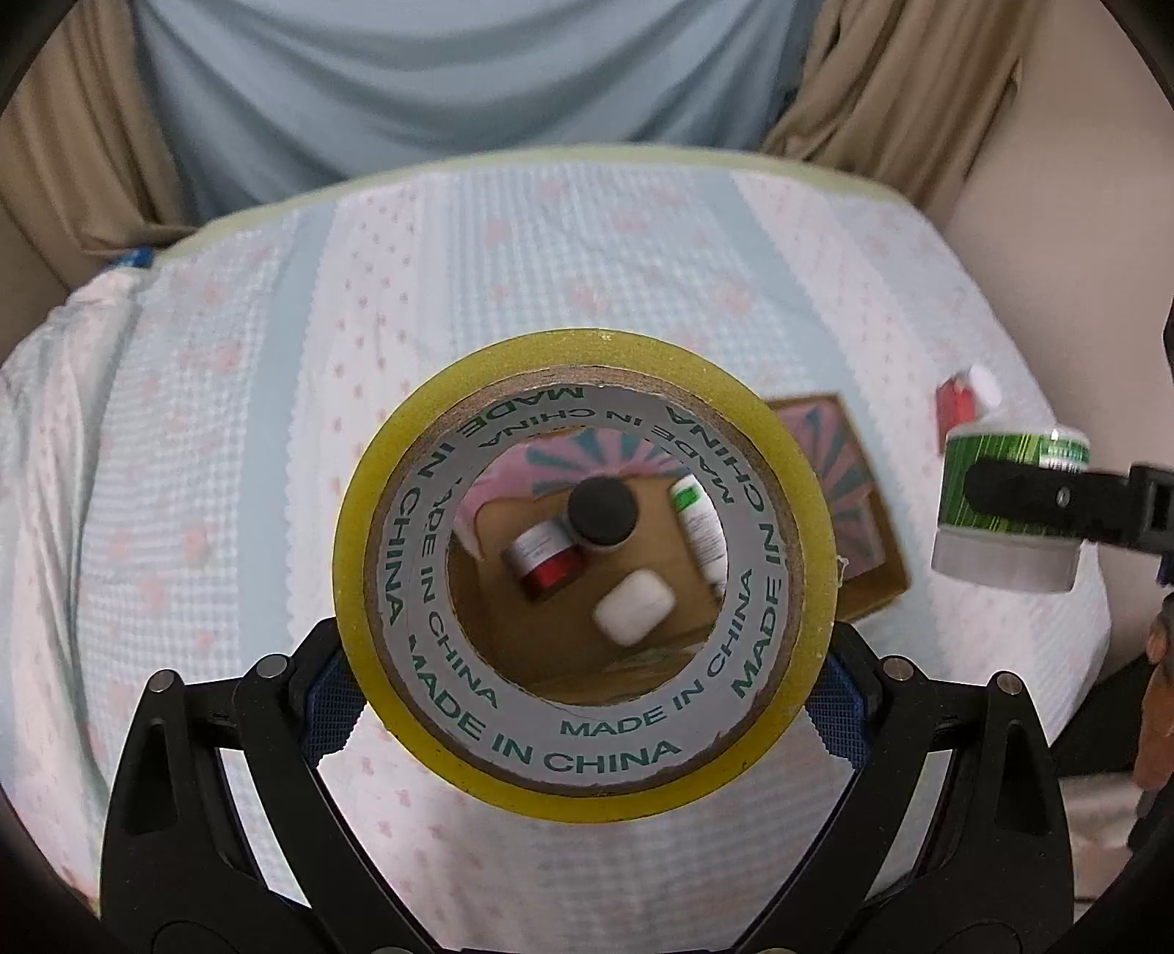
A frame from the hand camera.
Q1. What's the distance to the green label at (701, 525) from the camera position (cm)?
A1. 34.8 centimetres

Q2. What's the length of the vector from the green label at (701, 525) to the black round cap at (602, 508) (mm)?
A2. 81 millimetres

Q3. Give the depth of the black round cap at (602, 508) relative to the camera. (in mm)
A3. 339 millimetres

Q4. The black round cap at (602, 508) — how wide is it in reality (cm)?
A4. 5.6 centimetres

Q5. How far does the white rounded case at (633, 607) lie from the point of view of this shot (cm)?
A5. 33.6 centimetres

